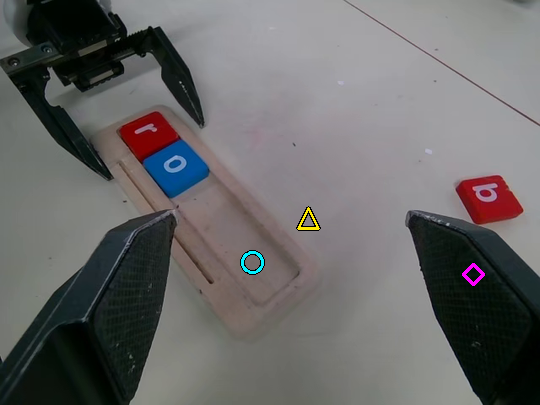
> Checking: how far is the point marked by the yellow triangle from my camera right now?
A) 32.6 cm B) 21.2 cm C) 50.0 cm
B) 21.2 cm
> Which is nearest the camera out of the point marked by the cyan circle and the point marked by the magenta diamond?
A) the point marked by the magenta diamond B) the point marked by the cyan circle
A) the point marked by the magenta diamond
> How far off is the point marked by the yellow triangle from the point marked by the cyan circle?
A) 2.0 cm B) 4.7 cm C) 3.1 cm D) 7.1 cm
B) 4.7 cm
